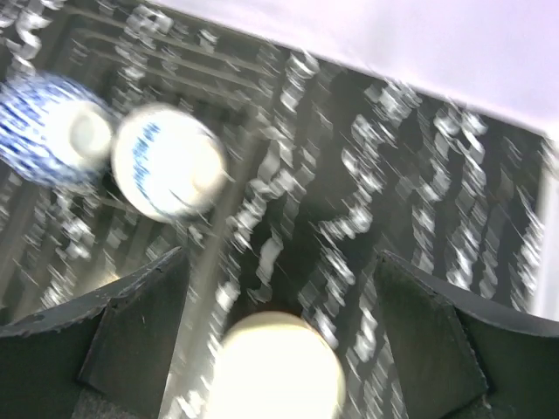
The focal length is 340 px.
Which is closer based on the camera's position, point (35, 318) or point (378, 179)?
point (35, 318)

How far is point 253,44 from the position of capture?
1.528 feet

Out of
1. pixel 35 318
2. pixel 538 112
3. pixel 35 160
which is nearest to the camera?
pixel 35 318

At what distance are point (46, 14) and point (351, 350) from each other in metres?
0.578

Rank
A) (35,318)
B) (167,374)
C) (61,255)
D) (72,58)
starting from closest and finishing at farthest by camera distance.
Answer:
1. (35,318)
2. (167,374)
3. (61,255)
4. (72,58)

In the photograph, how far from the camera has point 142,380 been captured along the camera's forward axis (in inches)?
3.98

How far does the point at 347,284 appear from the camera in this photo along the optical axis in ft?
1.397

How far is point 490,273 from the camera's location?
17.67 inches

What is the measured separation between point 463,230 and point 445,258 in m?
0.046

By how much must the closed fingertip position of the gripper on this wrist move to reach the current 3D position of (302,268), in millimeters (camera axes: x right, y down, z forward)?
(26, 49, 274)

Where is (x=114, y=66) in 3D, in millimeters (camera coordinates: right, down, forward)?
(-218, -190, 439)

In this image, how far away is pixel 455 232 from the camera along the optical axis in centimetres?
45.3

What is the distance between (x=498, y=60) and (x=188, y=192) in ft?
1.289

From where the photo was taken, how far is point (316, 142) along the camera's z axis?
1.483ft

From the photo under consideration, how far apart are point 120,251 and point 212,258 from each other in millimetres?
109

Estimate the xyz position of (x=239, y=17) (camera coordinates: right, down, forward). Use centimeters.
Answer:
(-5.9, -26.6, 46.0)

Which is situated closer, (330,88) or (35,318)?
(35,318)

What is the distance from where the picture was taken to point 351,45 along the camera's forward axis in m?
0.452

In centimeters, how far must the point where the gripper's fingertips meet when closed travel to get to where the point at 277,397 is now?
21.4

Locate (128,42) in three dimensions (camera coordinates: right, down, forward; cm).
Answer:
(-20.3, -22.6, 44.7)

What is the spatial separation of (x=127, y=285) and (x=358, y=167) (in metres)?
0.390

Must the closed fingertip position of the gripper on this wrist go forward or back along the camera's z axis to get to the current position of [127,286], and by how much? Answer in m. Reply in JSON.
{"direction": "back", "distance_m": 0.049}

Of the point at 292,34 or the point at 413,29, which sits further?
the point at 292,34

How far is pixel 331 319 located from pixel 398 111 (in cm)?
29.6

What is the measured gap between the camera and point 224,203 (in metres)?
0.425

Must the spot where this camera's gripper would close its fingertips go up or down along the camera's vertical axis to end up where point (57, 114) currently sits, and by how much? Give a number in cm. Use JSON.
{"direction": "up", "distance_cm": 11.1}

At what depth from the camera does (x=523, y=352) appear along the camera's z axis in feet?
0.183
